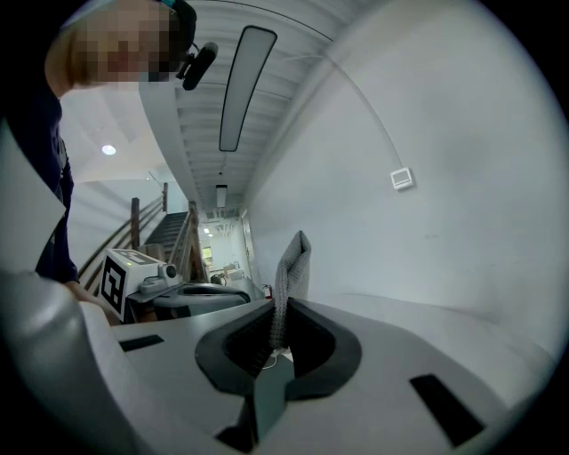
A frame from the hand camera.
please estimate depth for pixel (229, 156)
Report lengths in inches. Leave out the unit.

75.6

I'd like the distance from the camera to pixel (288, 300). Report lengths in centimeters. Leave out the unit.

9.5

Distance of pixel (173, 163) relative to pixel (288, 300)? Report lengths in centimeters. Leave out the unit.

225.3

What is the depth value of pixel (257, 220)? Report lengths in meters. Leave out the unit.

2.605

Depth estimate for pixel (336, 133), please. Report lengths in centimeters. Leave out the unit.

73.1

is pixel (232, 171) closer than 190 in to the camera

Yes.

